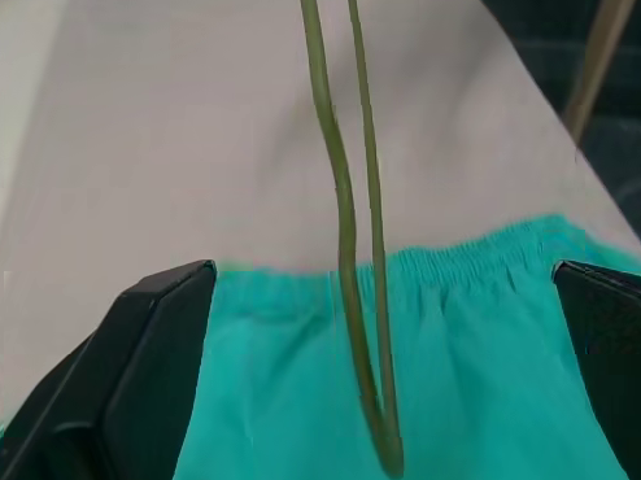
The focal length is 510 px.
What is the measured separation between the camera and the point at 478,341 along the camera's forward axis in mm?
222

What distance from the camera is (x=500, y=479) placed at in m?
0.191

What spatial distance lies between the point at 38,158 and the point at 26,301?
4.69 inches

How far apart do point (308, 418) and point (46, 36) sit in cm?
42.1

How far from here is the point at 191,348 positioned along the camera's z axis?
8.8 centimetres

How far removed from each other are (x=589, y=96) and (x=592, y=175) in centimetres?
46.0

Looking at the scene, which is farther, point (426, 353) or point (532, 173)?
point (532, 173)

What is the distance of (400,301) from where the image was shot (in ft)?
0.772

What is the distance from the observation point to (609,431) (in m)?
0.083

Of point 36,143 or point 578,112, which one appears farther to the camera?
point 578,112

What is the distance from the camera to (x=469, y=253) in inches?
10.06

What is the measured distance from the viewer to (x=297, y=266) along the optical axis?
0.909 feet

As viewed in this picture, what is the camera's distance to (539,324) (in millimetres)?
227

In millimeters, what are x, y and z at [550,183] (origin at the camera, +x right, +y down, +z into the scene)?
(136, -34, 299)

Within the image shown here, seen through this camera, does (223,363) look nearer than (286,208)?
Yes

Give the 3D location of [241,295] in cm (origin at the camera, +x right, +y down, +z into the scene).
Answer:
(-3.8, 2.7, 25.0)
